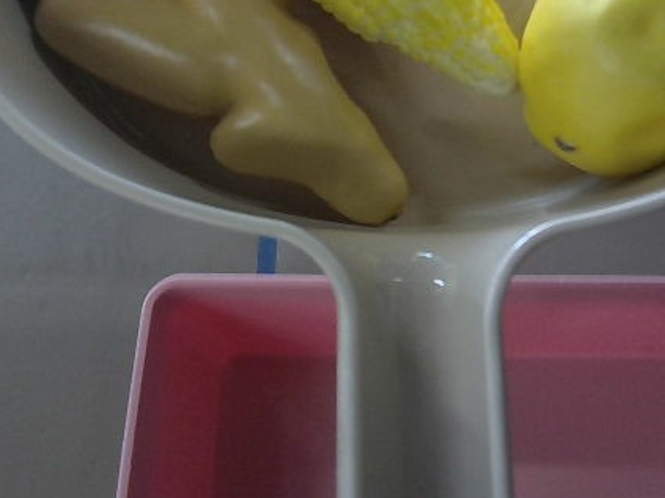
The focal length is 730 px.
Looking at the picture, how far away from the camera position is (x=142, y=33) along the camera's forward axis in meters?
0.16

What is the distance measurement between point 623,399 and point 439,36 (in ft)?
0.84

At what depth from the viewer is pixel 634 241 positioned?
0.39 metres

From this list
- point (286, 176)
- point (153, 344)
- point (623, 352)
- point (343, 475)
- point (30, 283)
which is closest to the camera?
point (343, 475)

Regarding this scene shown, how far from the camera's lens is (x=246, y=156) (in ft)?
0.52

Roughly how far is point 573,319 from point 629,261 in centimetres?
8.8

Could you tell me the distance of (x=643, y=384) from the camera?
361mm

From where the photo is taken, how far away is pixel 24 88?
0.492 ft

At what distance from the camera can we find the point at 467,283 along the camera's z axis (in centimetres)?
12.1

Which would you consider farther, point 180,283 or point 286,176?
point 180,283

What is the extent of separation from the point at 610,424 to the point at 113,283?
0.26m

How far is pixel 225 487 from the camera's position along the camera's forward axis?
359 mm

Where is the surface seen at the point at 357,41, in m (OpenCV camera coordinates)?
(0.006, -0.053, 0.186)

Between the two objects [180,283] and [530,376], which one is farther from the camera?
[530,376]

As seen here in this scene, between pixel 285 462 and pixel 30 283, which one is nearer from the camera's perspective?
pixel 285 462

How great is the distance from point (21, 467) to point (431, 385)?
31.2 centimetres

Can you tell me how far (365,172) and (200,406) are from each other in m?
0.22

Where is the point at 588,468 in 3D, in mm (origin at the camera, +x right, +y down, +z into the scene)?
(123, 105, 349)

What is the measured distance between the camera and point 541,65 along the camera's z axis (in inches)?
6.26

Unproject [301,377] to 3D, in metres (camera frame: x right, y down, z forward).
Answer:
(-0.016, 0.065, 0.374)

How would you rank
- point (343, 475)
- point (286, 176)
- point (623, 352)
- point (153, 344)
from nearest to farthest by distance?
point (343, 475)
point (286, 176)
point (153, 344)
point (623, 352)

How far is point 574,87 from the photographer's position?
0.503 ft

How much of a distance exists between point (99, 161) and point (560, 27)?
98 millimetres
